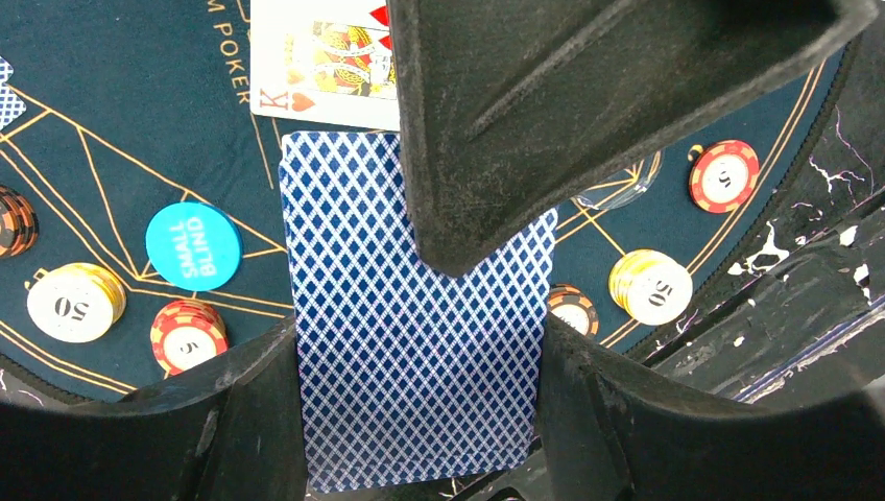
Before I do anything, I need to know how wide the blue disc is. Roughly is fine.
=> My estimate is 2 in.
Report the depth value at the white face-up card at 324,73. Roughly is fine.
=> 9 in.
